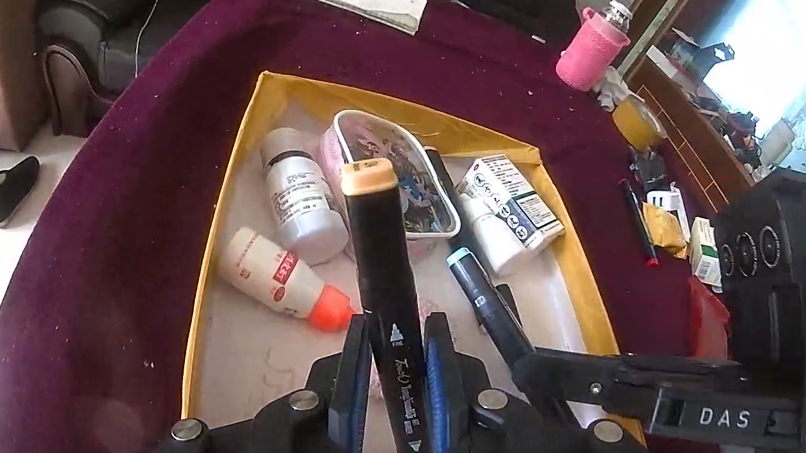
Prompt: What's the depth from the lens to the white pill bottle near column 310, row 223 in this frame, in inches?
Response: 7

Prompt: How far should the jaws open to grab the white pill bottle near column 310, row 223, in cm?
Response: 3

